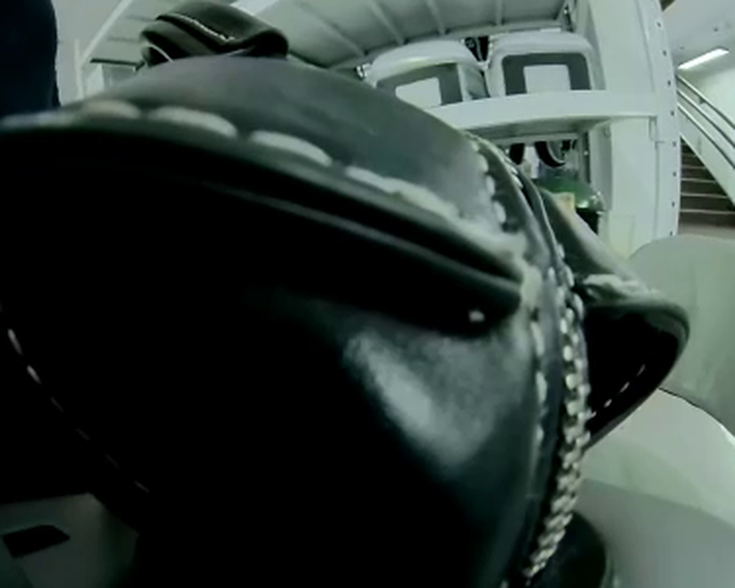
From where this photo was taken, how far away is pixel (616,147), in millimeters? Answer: About 755 mm from the camera.
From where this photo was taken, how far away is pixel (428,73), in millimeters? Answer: About 688 mm from the camera.
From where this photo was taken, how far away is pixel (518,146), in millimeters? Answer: About 1044 mm from the camera.
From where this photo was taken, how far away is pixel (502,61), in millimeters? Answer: About 629 mm from the camera.
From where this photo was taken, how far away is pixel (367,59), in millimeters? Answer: About 1079 mm from the camera.
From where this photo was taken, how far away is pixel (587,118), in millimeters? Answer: About 451 mm from the camera.
